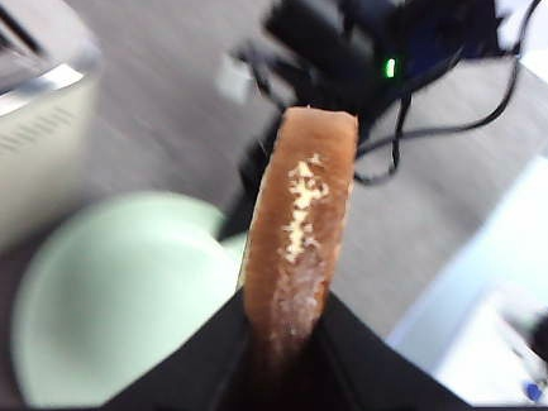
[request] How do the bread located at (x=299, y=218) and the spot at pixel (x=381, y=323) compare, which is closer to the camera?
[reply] the bread located at (x=299, y=218)
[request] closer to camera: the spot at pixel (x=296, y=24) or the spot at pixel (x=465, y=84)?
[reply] the spot at pixel (x=296, y=24)
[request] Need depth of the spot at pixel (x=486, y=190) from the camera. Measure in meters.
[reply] 0.695 metres
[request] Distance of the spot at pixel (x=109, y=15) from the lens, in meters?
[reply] 0.667 metres
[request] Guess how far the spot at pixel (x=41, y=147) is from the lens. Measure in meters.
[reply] 0.377 metres
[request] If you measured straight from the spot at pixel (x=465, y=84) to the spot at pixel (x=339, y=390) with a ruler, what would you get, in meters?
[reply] 0.804 metres
